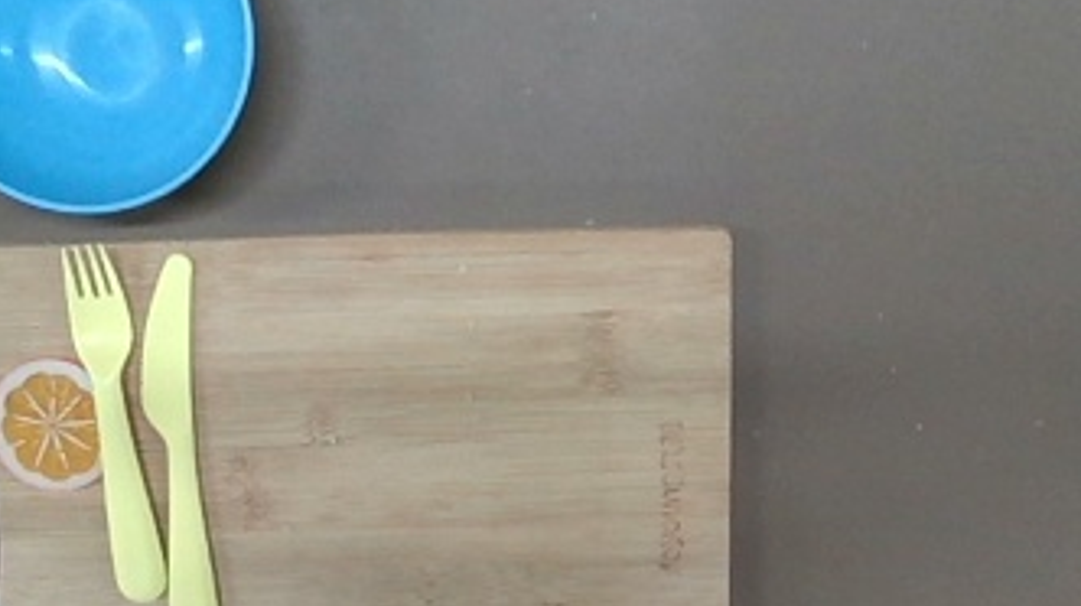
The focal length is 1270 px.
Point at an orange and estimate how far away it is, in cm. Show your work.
Location: (40, 415)
Opposite edges: (33, 364), (52, 490)
Size in the image = sqrt((52 - 33)^2 + (490 - 364)^2) = 127 px
Physical size: about 5.5 cm
Depth = focal length * physical size / size in the image = 1270 * 5.5 / 127 = 55.0 cm
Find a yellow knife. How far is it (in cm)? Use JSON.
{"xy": [164, 366], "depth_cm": 54.0}
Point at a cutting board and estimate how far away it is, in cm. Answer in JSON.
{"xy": [467, 431], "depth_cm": 55.1}
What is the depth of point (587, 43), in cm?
53.5
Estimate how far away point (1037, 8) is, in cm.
53.6
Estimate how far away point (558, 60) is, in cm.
53.6
